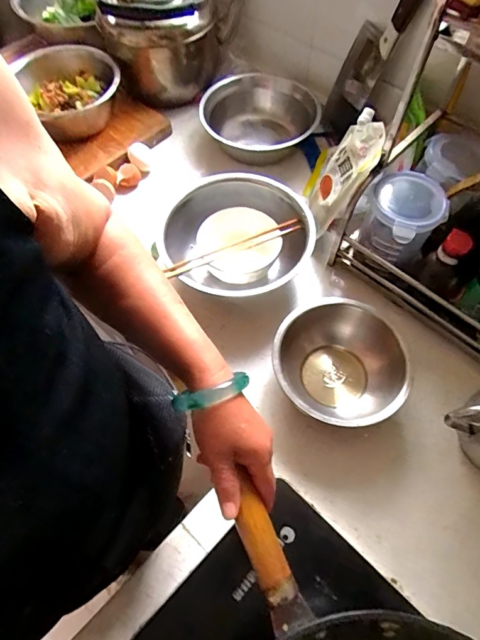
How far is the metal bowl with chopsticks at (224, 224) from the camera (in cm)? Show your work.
Endpoints: (159, 237), (316, 237)
Real size ≈ 25.6 cm
Apparent size = 316 - 159 = 157 px
Focal length ≈ 420 px
Distance = focal length * real size / apparent size = 420 * 25.6 / 157 = 68.5 cm
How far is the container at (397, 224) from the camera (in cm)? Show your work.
Endpoints: (428, 177), (377, 255)
Real size ≈ 13.6 cm
Apparent size = sqrt((428 - 377)^2 + (255 - 177)^2) = 93 px
Distance = focal length * real size / apparent size = 420 * 13.6 / 93 = 61.4 cm
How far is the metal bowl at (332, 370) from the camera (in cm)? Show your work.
Endpoints: (272, 362), (409, 362)
Real size ≈ 18.5 cm
Apparent size = 409 - 272 = 137 px
Distance = focal length * real size / apparent size = 420 * 18.5 / 137 = 56.7 cm
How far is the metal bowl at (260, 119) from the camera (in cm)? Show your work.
Endpoints: (198, 112), (321, 112)
Real size ≈ 25.0 cm
Apparent size = 321 - 198 = 123 px
Distance = focal length * real size / apparent size = 420 * 25.0 / 123 = 85.4 cm
